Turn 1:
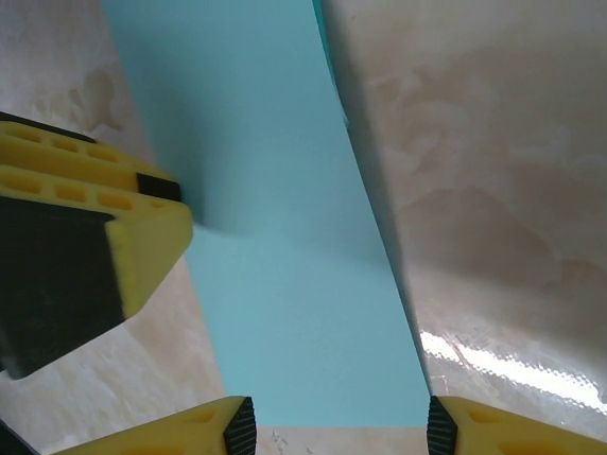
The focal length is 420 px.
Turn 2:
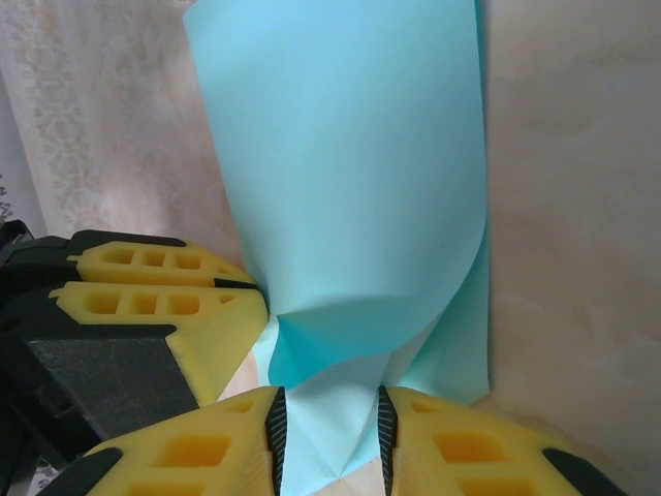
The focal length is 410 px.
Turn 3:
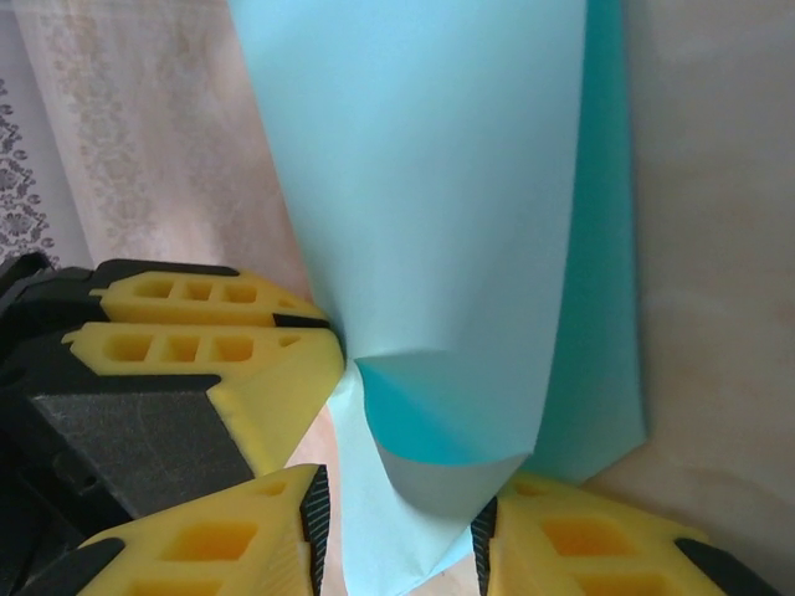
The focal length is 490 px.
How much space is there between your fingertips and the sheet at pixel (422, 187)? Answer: Approximately 5.9cm
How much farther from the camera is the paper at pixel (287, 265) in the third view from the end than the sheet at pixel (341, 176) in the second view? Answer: 4.7cm
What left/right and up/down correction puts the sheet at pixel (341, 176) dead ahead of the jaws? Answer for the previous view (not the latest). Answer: Right by 0.2cm, up by 4.4cm
